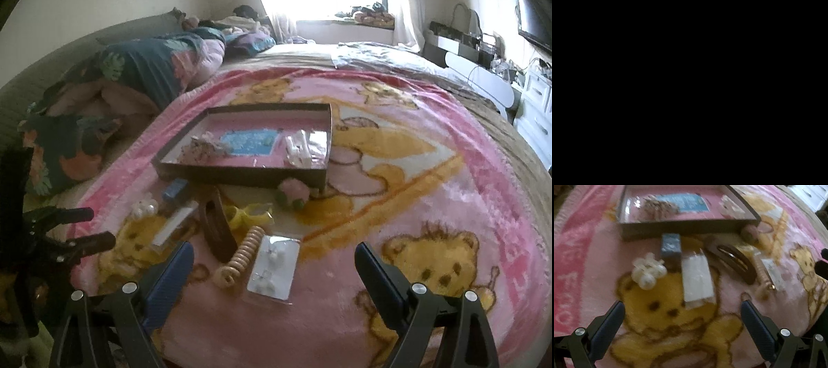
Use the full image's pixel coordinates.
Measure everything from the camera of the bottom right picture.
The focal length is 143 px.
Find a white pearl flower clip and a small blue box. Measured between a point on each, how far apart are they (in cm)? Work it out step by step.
White pearl flower clip: pixel (647, 270), depth ≈ 17.9 cm
Small blue box: pixel (670, 247), depth ≈ 21.1 cm
Offset in the image plane ≈ 4.3 cm
Depth offset = 21.1 - 17.9 = 3.2 cm
Total distance = √(offset in the image plane² + depth offset²) = √(4.3² + 3.2²) = 5.4 cm
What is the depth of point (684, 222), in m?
0.235
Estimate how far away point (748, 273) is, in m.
0.209
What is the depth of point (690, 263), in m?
0.216
